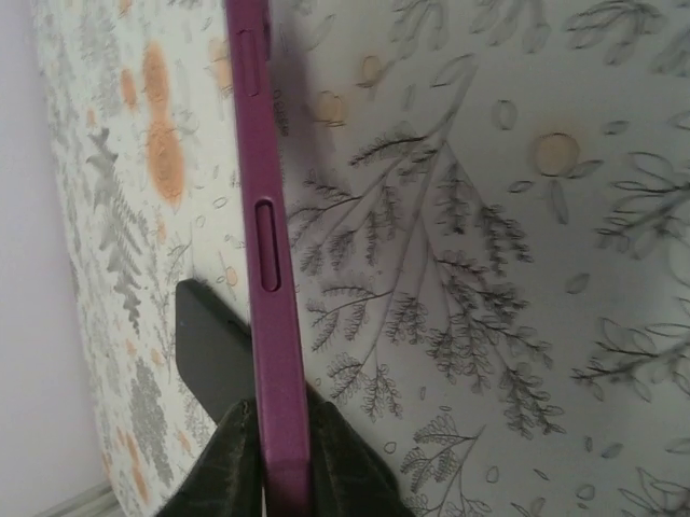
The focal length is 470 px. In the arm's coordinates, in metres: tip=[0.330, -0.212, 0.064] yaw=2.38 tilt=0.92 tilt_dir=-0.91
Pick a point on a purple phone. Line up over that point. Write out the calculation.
Purple phone: pixel (278, 374)
Going straight down, the gripper lands at: (451, 340)
Offset right in the picture ~ 0.009 m, after correcting for the viewing angle (in raw pixels, the point is left of the landing spot)
Offset up in the picture ~ 0.020 m, after correcting for the viewing angle (in raw pixels, the point is below the landing spot)
Picture right, in the arm's axes = (cos(yaw), sin(yaw)) = (cos(2.38), sin(2.38)) = (-0.724, 0.690)
Picture up, in the arm's axes = (-sin(yaw), cos(yaw)) = (-0.690, -0.724)
Move = offset right * picture right + offset up * picture up = 0.009 * (-0.724, 0.690) + 0.020 * (-0.690, -0.724) = (-0.020, -0.008) m
Goal = tip + move = (0.330, -0.212) + (-0.020, -0.008) = (0.310, -0.220) m
Length of the move = sqrt((-0.020)**2 + (-0.008)**2) = 0.022 m
Lined up before moving (within 0.02 m)? 0.022 >= 0.02, so no
